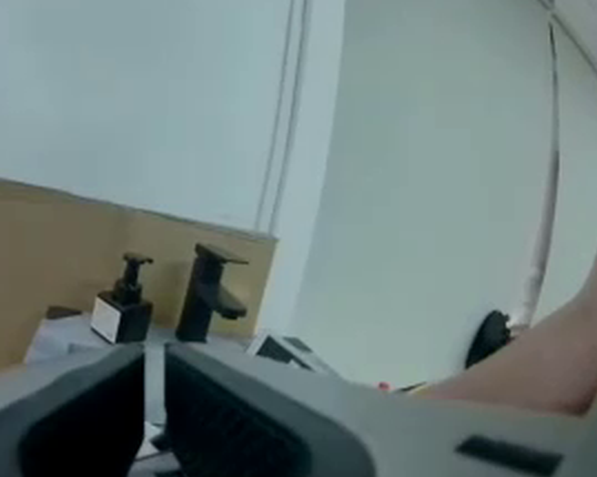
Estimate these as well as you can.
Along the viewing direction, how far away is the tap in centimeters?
51.3 cm

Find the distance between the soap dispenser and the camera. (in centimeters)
42.8 cm

